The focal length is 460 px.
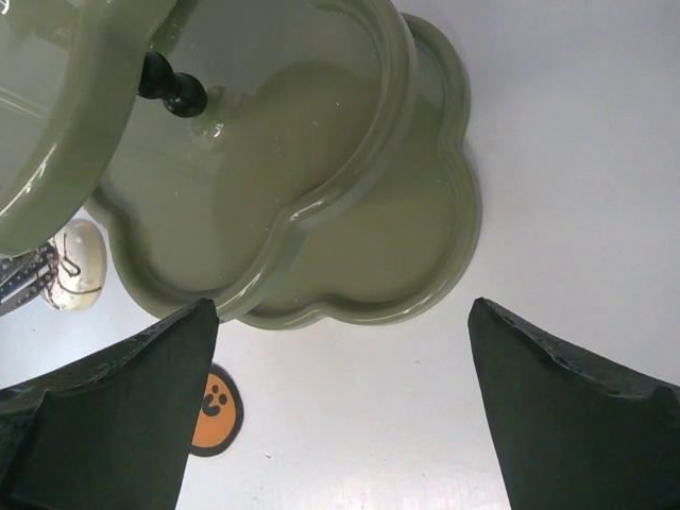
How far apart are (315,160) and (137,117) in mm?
144

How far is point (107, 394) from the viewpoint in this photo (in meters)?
0.08

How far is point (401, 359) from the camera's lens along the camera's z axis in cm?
33.7

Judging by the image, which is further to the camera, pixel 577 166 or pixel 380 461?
pixel 380 461

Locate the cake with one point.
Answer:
(77,267)

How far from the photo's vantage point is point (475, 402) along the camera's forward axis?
0.31 metres

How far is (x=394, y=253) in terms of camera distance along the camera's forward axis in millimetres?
344

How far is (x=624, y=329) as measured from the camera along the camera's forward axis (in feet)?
0.90

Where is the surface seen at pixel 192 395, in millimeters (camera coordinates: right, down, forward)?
(-40, 38, 125)

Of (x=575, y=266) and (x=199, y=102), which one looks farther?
(x=575, y=266)

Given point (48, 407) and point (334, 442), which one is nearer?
point (48, 407)

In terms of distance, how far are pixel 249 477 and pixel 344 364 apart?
13.4 cm

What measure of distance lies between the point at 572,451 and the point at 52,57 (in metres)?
0.18

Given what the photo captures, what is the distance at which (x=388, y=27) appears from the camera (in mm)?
210

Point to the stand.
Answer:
(351, 213)

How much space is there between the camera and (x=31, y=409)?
0.06m

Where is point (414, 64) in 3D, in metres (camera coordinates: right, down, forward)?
(0.035, -0.088, 0.210)

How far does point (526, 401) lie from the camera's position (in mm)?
102

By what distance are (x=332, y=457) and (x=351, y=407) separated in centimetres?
4.3
